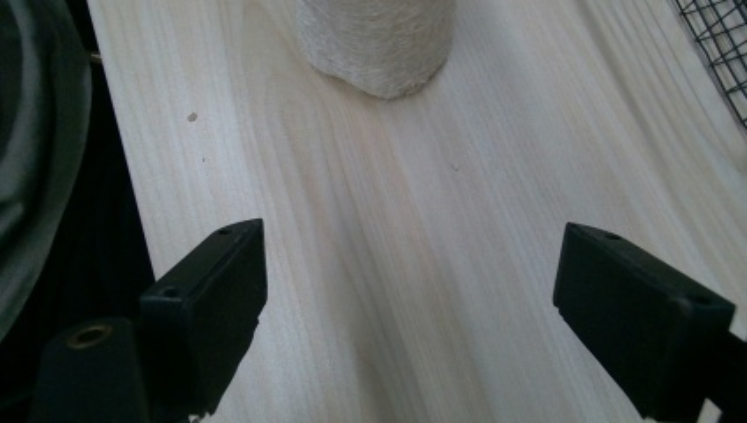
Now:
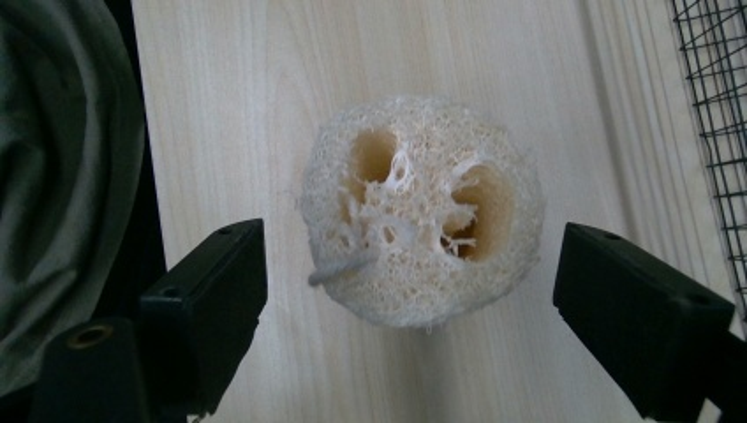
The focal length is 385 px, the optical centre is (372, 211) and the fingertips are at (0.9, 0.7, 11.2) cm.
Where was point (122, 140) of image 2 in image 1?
[66, 82]
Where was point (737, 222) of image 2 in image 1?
out of view
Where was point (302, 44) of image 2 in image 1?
out of view
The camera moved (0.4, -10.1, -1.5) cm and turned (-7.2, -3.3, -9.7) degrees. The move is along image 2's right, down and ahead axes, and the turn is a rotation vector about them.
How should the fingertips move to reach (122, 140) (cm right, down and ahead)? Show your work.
Match in image 1: (66, 82)
Lens distortion: small
With the camera's turn undone = (66, 82) rotated by (7.2, 3.3, 9.7) degrees = (114, -17)
Disparity in y = -17 - 140 = -157 px
Pixels from centre = -17 - 211 = -228 px
Depth = (focal length * move down - pixels from centre * move ahead) / disparity = (385 * (-10.1) - (-228) * (-1.5)) / (-157) = (-3888.5 - 342) / (-157) = -4230.5 / (-157) = 26.9 cm
Right of the camera ~ -17.7 cm
Down from the camera ~ -5.0 cm
Offset = (right, down, depth) - fingertips = (-17.7, -5.0, 26.9) - (0.9, 0.7, 11.2) = (-18.6, -5.7, 15.7) cm
Would closing now pinch that exact spot? no
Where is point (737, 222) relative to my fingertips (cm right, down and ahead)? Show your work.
Match in image 1: out of view, so can't triangulate
Depth by eye ~ 16.4 cm
Right of the camera ~ 15.7 cm
Down from the camera ~ 0.5 cm
Offset = (right, down, depth) - fingertips = (15.7, 0.5, 16.4) - (0.9, 0.7, 11.2) = (14.8, -0.2, 5.2) cm
Would closing now pinch that exact spot? no
